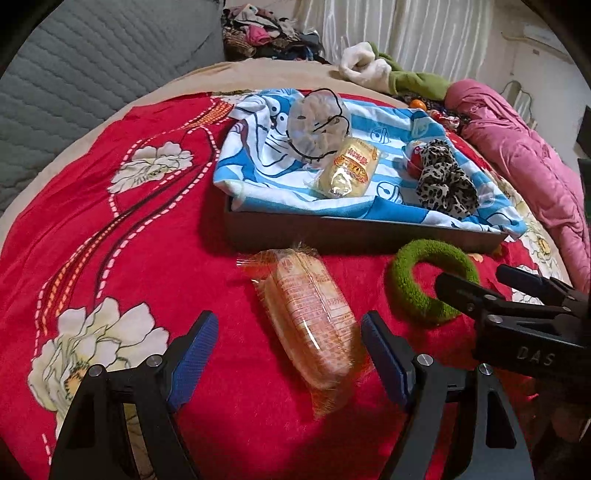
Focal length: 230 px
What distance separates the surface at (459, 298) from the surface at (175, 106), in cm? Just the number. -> 50
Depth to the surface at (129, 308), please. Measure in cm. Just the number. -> 11
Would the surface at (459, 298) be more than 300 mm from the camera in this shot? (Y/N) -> N.
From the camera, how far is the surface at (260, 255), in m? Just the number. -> 0.14
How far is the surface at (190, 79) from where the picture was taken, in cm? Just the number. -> 58
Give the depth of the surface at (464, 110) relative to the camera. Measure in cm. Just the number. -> 50
